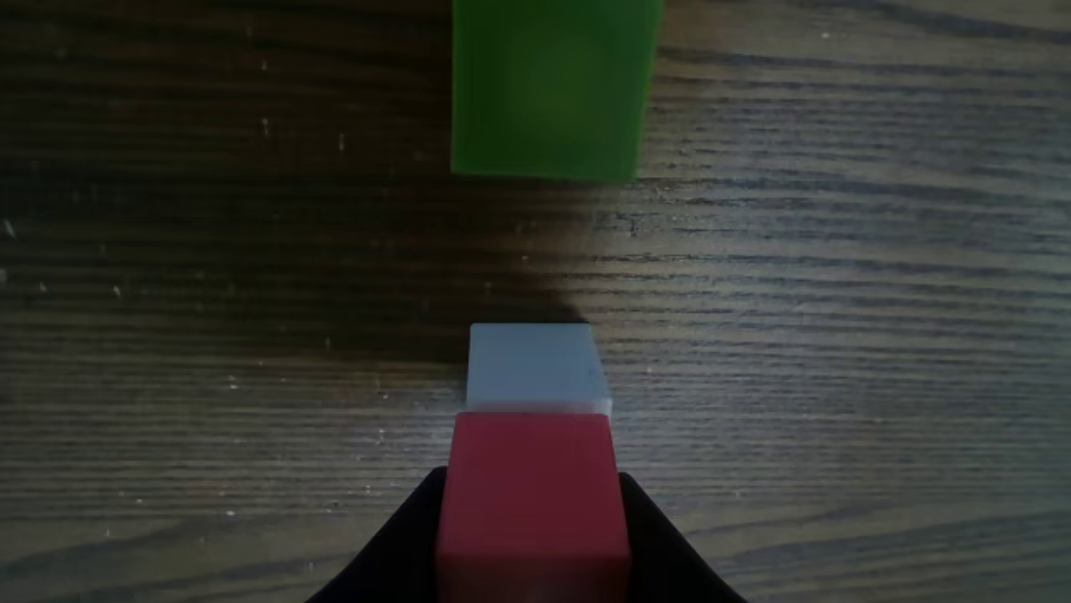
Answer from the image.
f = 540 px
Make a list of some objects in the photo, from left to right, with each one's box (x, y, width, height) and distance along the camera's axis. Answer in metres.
- green block: [452, 0, 211, 181], 0.066 m
- white block: [467, 323, 145, 92], 0.102 m

